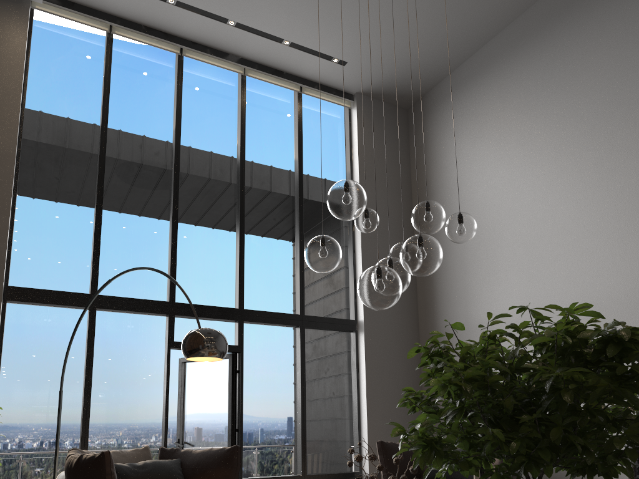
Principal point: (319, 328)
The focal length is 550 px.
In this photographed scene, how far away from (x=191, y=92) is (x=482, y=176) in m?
3.93

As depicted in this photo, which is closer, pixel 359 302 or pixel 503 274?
pixel 503 274

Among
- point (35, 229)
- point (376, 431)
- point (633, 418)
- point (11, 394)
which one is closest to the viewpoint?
point (633, 418)

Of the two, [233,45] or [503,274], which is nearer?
[503,274]

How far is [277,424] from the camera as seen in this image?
22.6 ft

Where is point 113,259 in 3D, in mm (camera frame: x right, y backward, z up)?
(-2362, -6257, 786)

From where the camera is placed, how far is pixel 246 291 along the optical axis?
6997 mm

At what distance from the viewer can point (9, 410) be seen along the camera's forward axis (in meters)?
5.50

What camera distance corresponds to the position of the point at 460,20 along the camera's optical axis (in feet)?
22.1

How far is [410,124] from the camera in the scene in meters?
8.49

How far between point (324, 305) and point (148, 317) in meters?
2.37

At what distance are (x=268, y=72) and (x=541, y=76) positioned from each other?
3534 millimetres

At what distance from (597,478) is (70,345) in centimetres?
513

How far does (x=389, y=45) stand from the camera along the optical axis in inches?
282

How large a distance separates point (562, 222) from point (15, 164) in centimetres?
588

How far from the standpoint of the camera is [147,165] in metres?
6.65

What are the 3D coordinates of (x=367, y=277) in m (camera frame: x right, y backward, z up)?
(0.25, -2.80, 0.26)

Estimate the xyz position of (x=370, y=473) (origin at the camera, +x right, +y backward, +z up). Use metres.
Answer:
(0.66, -7.10, -1.88)

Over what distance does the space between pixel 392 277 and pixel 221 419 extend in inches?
174

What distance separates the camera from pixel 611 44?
18.3ft

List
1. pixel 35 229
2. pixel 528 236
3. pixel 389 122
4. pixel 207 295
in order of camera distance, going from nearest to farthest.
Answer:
pixel 35 229
pixel 528 236
pixel 207 295
pixel 389 122

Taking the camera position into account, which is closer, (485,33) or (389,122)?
(485,33)

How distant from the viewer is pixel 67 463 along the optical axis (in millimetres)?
3768
